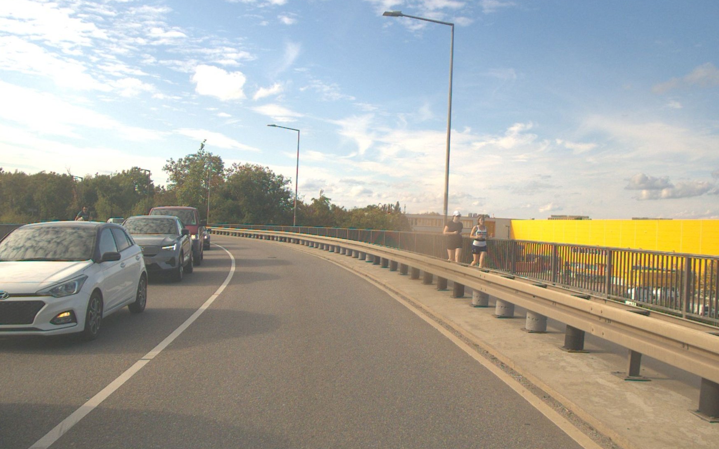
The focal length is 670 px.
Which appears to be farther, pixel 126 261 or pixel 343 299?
pixel 343 299

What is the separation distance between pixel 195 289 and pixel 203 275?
3.71 m

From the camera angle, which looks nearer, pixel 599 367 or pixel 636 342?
pixel 636 342

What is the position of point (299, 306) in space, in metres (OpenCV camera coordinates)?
(-1.08, 1.41, 11.99)

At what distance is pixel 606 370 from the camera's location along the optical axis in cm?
650

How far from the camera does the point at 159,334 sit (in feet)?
29.7

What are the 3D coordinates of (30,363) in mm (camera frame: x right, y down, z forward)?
(-3656, 1475, 7409)

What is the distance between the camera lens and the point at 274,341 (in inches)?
340

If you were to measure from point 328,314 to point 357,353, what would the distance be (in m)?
3.19

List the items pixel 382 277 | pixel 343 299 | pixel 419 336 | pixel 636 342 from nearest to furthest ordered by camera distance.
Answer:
pixel 636 342 < pixel 419 336 < pixel 343 299 < pixel 382 277

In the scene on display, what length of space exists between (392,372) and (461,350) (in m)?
1.43

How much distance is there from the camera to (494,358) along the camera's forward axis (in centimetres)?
755

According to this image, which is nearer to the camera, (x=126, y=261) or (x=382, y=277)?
(x=126, y=261)

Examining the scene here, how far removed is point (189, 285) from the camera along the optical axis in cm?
1560

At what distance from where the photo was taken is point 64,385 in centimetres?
626

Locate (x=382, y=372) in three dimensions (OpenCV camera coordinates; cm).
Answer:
(24, 146, 688)

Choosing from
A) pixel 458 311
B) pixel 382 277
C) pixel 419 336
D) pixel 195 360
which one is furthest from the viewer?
pixel 382 277

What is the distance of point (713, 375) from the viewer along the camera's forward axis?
15.1ft

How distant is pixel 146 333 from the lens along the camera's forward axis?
9090 mm

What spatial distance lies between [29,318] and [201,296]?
18.4 feet

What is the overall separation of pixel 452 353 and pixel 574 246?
725cm

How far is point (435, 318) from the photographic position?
10.6 metres

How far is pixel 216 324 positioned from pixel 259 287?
533cm
